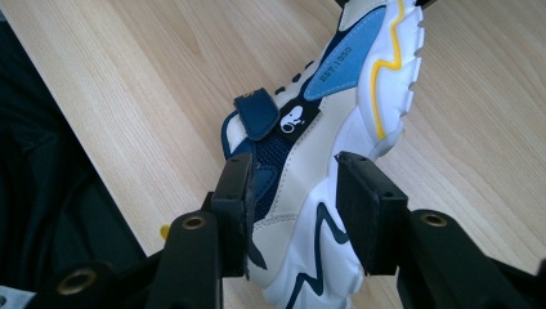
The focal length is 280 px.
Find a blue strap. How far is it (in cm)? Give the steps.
Pixel: (255, 104)
Edges: (243, 121), (276, 106)
Apparent size = √((276 - 243)² + (121 - 106)²) = 36 px
Real size ≈ 2.0 cm
Depth = focal length × real size / apparent size = 280 × 2.0 / 36 = 15.6 cm
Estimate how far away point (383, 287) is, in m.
0.204
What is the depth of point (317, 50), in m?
0.245
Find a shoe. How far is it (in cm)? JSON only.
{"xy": [334, 112], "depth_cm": 14.8}
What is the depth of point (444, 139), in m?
0.229
